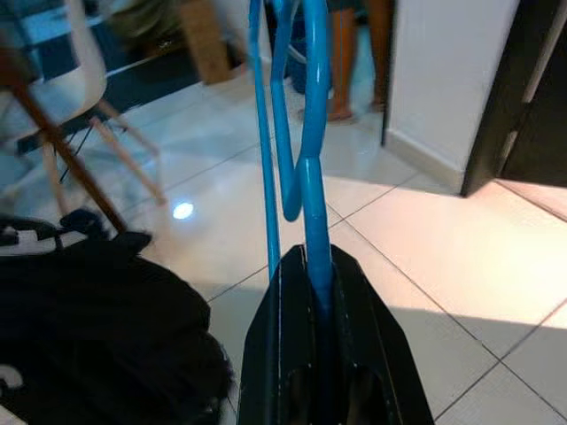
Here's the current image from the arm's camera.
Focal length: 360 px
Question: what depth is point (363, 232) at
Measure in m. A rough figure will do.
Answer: Looks like 1.14 m.

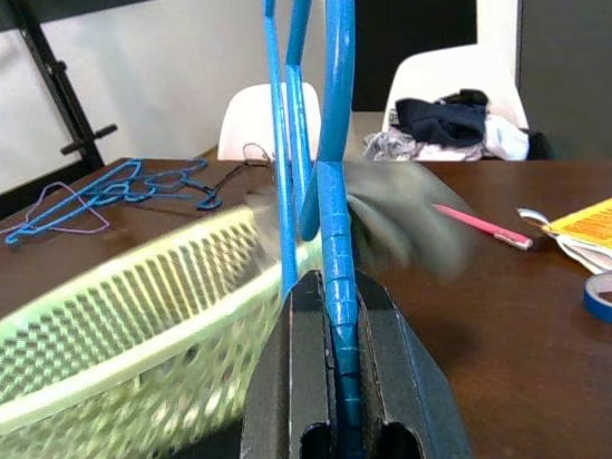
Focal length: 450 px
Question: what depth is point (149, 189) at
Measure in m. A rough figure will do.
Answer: Looks like 0.81 m.

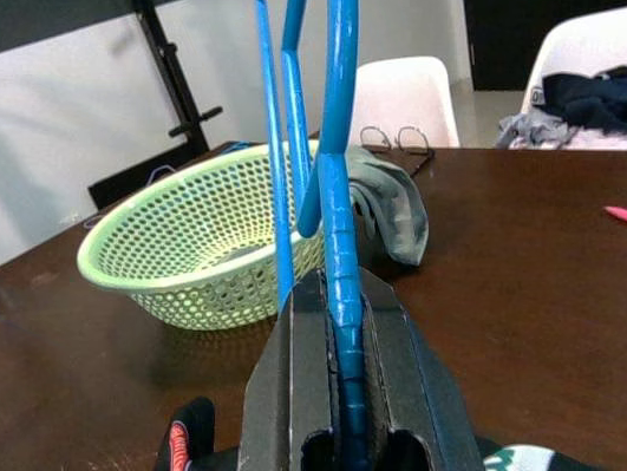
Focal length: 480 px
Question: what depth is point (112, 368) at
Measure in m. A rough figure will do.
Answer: Looks like 0.44 m.

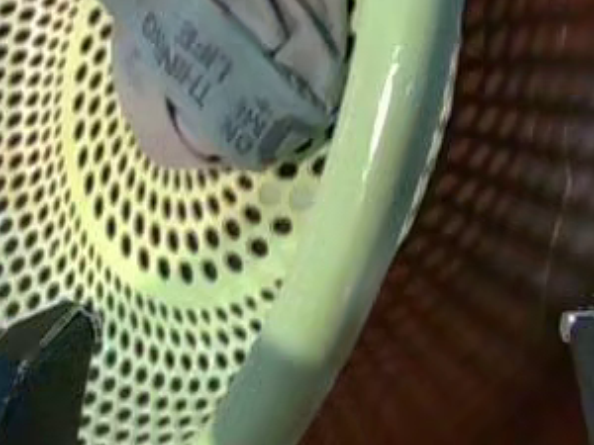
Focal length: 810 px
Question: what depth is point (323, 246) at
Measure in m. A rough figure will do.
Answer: Looks like 0.11 m.

